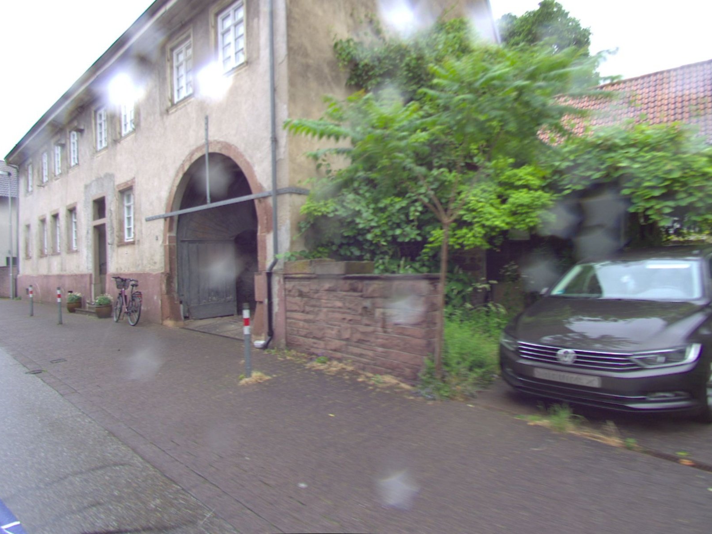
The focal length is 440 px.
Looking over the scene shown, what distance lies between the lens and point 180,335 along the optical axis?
29.4 ft

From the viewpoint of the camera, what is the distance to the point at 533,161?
802cm

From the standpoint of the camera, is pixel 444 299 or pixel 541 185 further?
pixel 541 185

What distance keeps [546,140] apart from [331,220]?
401cm

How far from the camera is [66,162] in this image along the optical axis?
15.7m

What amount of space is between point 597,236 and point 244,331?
7208 millimetres

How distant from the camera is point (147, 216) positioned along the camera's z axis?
1086 cm

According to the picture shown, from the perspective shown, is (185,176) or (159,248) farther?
(159,248)

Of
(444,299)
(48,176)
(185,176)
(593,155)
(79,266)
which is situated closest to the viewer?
(444,299)

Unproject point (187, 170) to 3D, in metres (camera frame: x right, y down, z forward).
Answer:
(-3.76, -2.10, 9.68)

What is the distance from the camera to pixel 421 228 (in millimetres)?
7914

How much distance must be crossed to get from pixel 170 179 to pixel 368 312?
6.76m

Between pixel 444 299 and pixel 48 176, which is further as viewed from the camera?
pixel 48 176

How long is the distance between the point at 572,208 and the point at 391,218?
3699 millimetres

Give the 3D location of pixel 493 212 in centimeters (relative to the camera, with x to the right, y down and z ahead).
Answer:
(207, -81, 690)

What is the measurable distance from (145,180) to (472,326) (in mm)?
9143

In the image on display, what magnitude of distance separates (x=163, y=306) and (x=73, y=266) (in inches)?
284

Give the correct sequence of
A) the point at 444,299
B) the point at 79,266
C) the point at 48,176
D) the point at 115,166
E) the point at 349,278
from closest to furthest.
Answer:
the point at 444,299 → the point at 349,278 → the point at 115,166 → the point at 79,266 → the point at 48,176

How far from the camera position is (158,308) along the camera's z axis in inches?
409

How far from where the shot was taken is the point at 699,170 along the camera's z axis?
20.2ft

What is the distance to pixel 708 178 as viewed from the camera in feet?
19.8

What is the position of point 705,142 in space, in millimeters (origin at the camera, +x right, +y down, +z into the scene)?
(5095, -1768, 6850)

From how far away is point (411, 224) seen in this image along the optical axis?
746cm
